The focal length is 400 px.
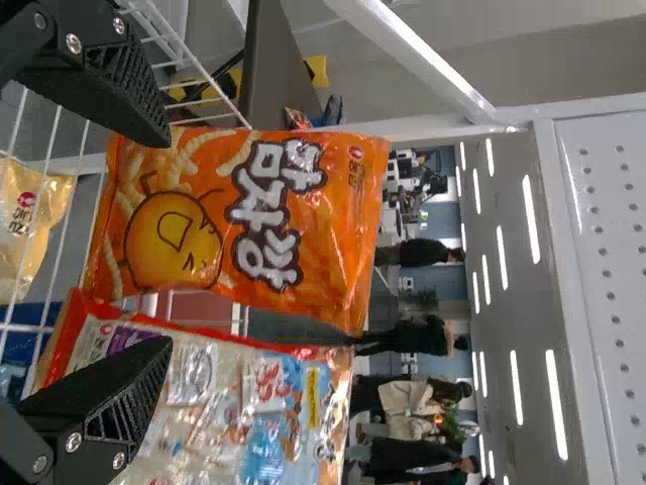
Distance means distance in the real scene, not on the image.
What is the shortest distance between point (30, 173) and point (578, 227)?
1.675 feet

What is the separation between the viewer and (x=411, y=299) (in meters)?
6.403

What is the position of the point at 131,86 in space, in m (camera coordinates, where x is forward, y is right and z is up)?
(0.121, -0.060, 0.047)

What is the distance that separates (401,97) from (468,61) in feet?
1.059

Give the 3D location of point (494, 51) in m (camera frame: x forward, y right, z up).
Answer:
(1.694, 0.715, 0.814)

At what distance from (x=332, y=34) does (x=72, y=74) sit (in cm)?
192.6

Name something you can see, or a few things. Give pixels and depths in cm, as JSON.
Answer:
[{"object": "orange bag", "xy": [237, 223], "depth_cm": 28.4}]

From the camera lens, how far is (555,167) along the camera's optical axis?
30.6 centimetres

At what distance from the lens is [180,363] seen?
260 mm

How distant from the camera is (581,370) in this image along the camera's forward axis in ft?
0.868

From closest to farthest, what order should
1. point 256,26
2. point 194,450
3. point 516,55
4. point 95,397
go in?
1. point 95,397
2. point 194,450
3. point 256,26
4. point 516,55

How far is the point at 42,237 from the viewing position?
39.9cm

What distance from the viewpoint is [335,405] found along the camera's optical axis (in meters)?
0.297

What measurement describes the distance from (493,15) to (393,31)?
5.782 feet

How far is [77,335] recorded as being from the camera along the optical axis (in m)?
0.254

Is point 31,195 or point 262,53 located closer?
point 31,195

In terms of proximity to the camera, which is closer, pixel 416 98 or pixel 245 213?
pixel 245 213

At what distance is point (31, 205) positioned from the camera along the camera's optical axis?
39.9 cm
